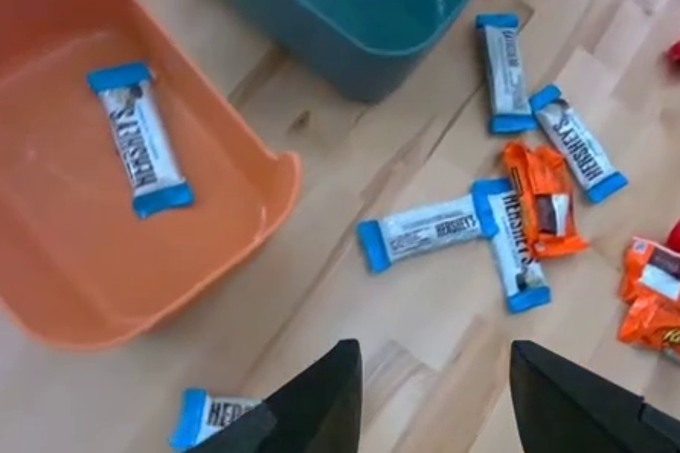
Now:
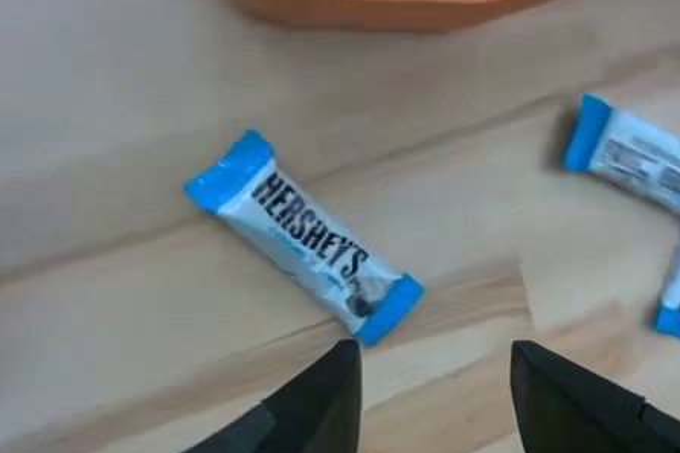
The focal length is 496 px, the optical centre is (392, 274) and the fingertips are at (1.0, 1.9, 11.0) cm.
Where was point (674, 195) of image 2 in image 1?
[456, 234]
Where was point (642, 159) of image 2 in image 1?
[417, 233]
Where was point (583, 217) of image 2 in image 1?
[414, 286]
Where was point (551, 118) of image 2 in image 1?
[353, 246]
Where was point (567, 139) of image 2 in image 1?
[367, 255]
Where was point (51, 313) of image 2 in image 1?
out of view
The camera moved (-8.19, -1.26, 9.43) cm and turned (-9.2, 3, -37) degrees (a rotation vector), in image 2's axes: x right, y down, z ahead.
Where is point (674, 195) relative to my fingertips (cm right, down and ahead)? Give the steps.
In image 1: (456, 234)
Lens distortion: small
With the camera's turn undone = (456, 234) rotated by (9.2, -3, 37) degrees = (469, 198)
Disparity in x = 469 - 674 = -205 px
Pixels from centre = 469 - 392 = 77 px
Depth = (focal length * move right - pixels from centre * move ahead) / disparity = (496 * (-8.19) - 77 * 9.43) / (-205) = (-4062.24 - 726.11) / (-205) = -4788.35 / (-205) = 23.4 cm
Right of the camera = (x - centre x) * depth / focal length = (674 - 392) * 23.4 / 496 = 13.3 cm
Down from the camera = (y - centre y) * depth / focal length = (195 - 274) * 23.4 / 496 = -3.7 cm
Offset = (right, down, depth) - fingertips = (13.3, -3.7, 23.4) - (1.0, 1.9, 11.0) = (12.3, -5.6, 12.4) cm
Would closing now pinch that exact spot? no
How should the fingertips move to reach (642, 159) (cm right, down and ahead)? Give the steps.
In image 1: (417, 233)
Lens distortion: small
With the camera's turn undone = (417, 233) rotated by (9.2, -3, 37) degrees = (438, 173)
Disparity in x = 438 - 642 = -204 px
Pixels from centre = 438 - 392 = 46 px
Depth = (focal length * move right - pixels from centre * move ahead) / disparity = (496 * (-8.19) - 46 * 9.43) / (-204) = (-4062.24 - 433.78) / (-204) = -4496.02 / (-204) = 22.0 cm
Right of the camera = (x - centre x) * depth / focal length = (642 - 392) * 22.0 / 496 = 11.1 cm
Down from the camera = (y - centre y) * depth / focal length = (159 - 274) * 22.0 / 496 = -5.1 cm
Offset = (right, down, depth) - fingertips = (11.1, -5.1, 22.0) - (1.0, 1.9, 11.0) = (10.1, -7.0, 11.0) cm
Would closing now pinch that exact spot? no
